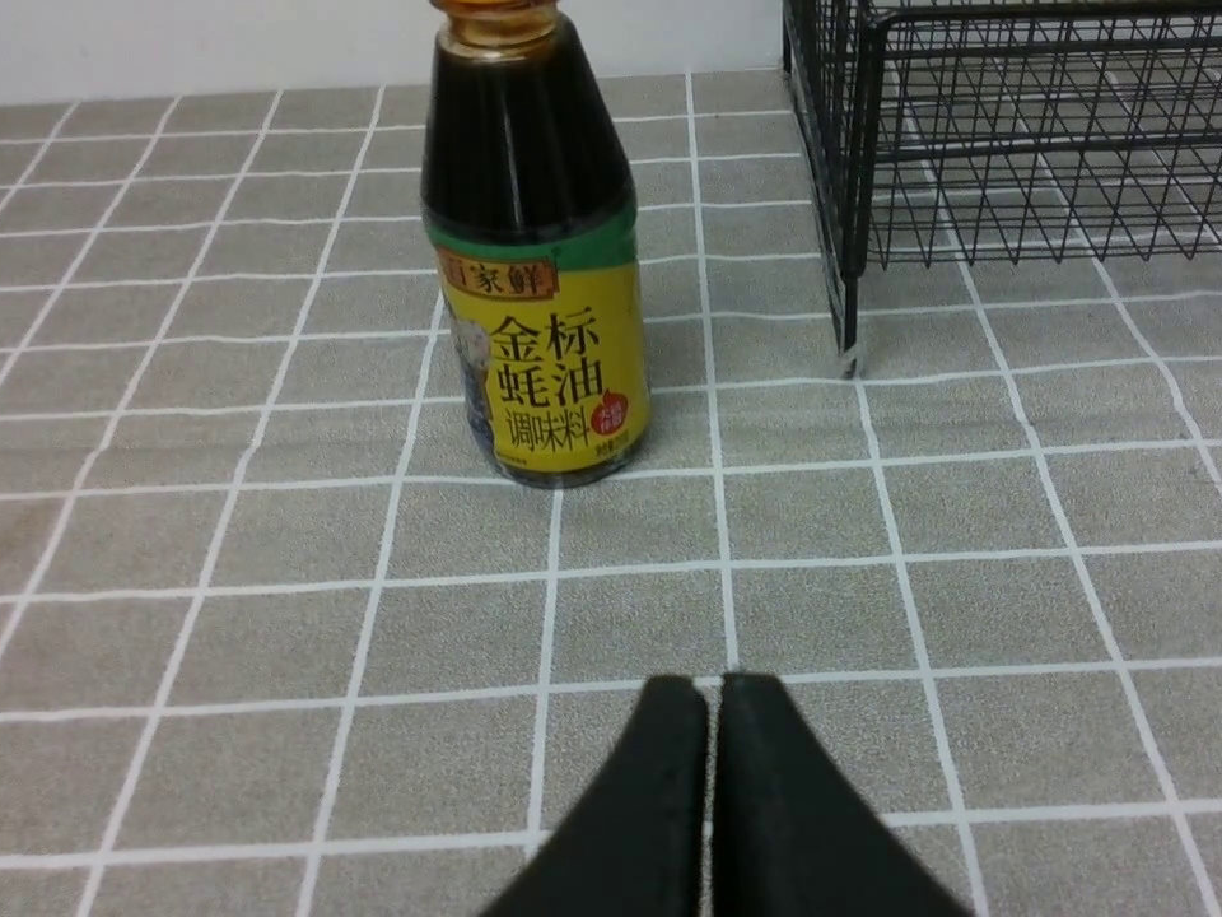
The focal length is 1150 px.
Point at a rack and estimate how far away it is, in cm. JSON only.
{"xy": [1020, 97], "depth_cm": 52.6}
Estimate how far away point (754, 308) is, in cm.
42.1
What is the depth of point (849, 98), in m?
0.346
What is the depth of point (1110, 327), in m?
0.406
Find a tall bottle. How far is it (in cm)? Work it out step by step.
Position in the image: (527, 173)
Edge pixels: (434, 248), (633, 234)
Size in pixels = sqrt((633 - 434)^2 + (248 - 234)^2) = 199 px
Real size: about 5.2 cm
Depth = focal length * real size / size in pixels = 1150 * 5.2 / 199 = 30.1 cm
